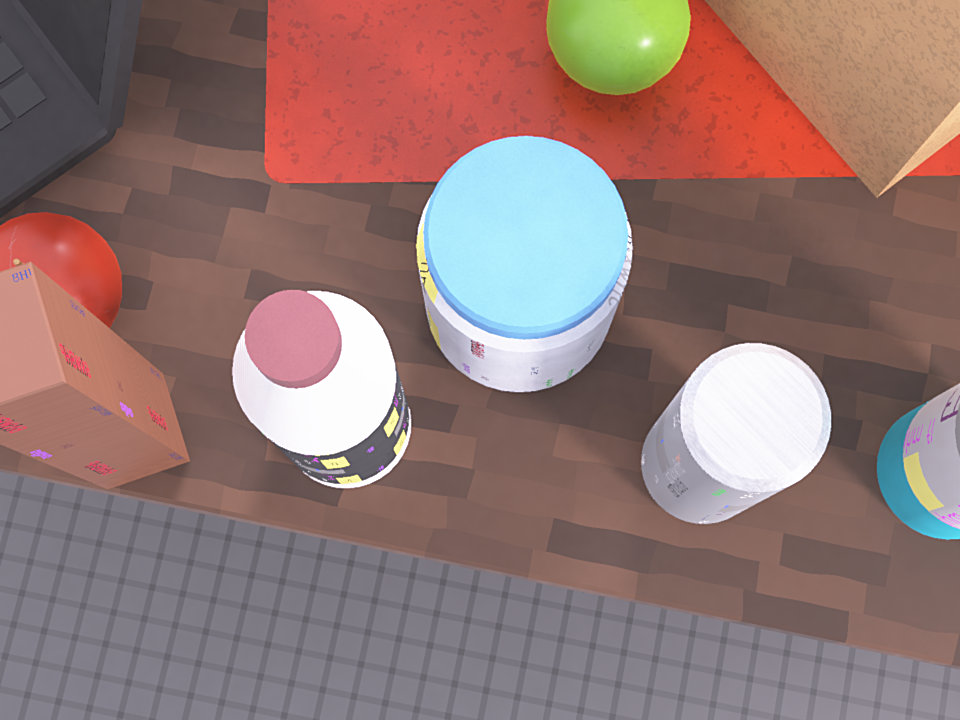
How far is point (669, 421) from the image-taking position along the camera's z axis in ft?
1.700

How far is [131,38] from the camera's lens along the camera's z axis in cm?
58.4

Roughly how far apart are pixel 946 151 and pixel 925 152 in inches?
1.54

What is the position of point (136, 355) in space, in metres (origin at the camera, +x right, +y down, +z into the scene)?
(-0.141, -0.002, 0.574)

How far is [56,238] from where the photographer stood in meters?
0.582

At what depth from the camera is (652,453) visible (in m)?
0.570

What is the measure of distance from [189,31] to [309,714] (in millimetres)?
700

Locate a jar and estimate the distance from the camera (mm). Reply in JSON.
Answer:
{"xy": [523, 262], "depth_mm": 521}

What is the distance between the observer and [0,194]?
0.631m

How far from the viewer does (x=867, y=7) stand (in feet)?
1.775

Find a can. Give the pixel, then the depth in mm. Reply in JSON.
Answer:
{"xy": [736, 434], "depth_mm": 484}

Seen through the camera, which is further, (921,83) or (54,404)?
(921,83)

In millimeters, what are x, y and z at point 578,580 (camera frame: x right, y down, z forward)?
(43, 96, 607)

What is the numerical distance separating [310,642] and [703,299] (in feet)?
2.223

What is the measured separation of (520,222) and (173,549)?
0.780 m

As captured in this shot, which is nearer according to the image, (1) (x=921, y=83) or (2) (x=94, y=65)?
(1) (x=921, y=83)

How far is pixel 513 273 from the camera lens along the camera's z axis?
520mm

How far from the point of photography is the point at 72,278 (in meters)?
0.579

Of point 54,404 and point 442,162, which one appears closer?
point 54,404
